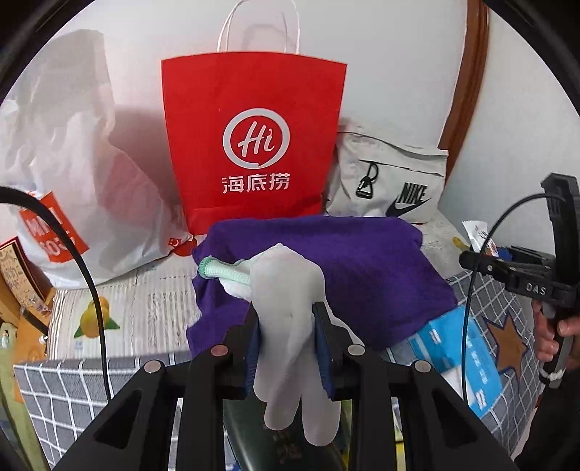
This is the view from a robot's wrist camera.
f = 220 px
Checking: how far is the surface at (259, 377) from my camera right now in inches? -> 3.9 inches
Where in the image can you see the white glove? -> (290, 308)
